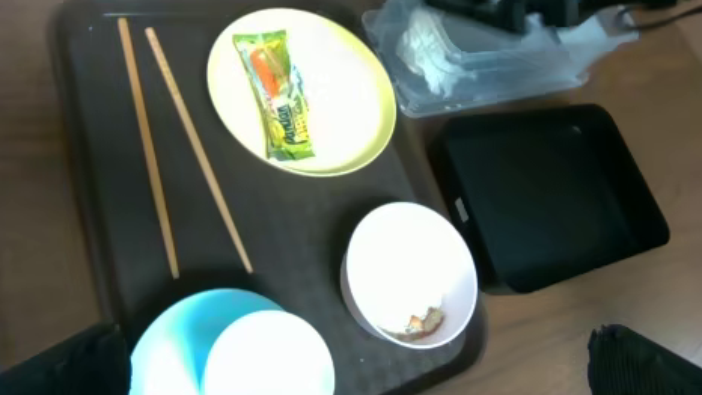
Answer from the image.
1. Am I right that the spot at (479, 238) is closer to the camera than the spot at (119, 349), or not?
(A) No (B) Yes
A
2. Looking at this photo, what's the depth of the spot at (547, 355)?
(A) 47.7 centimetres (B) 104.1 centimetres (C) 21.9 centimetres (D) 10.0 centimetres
A
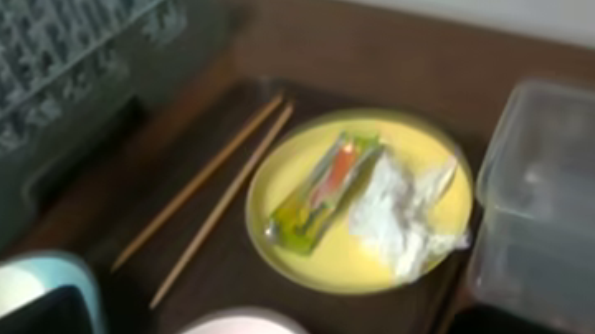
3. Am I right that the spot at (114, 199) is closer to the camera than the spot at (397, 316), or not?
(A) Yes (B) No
B
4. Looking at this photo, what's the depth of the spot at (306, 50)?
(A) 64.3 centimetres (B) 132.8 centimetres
A
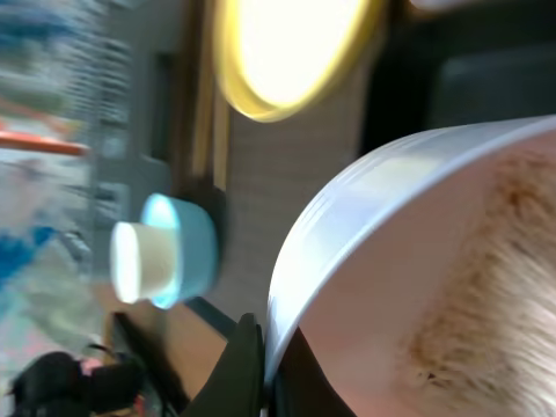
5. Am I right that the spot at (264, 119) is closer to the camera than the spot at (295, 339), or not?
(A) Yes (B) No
B
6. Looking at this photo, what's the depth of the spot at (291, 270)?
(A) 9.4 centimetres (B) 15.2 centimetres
A
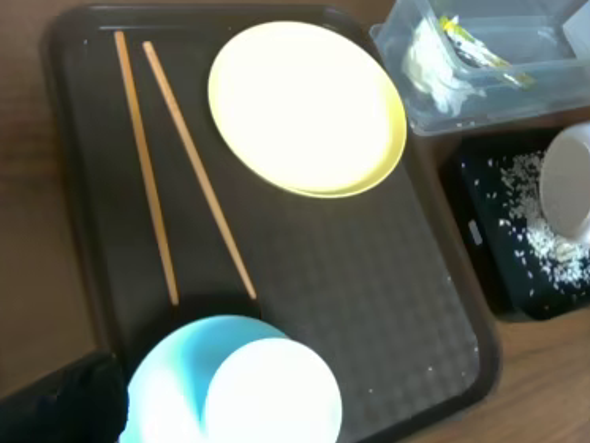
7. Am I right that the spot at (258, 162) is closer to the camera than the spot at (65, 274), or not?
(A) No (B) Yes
A
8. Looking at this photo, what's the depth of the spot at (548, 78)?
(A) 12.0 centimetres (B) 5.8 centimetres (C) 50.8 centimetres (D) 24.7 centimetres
C
